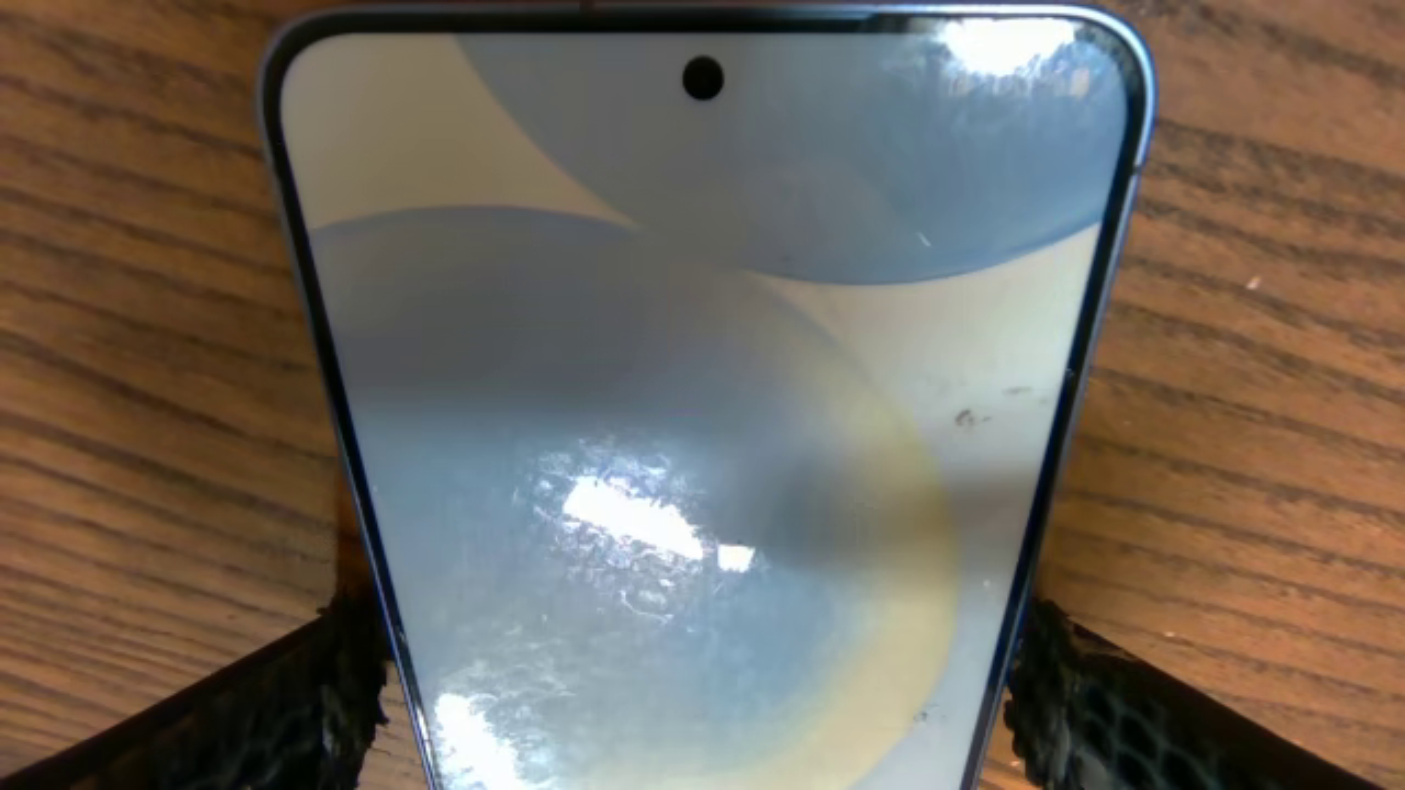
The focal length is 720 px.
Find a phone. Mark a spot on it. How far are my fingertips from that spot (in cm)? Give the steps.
Where the fingertips would meet: at (697, 648), depth ≈ 9.5 cm
Phone: at (705, 242), depth ≈ 6.8 cm
Forward = object depth - fingertip depth = 6.8 - 9.5 = -2.7 cm
Right of the fingertips ≈ 0.1 cm
Down from the fingertips ≈ -4.8 cm
Total distance = √(forward² + right² + down²) = √((-2.7)² + 0.1² + (-4.8)²) = 5.5 cm
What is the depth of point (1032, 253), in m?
0.07
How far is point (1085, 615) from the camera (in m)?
0.10
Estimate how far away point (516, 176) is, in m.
0.07
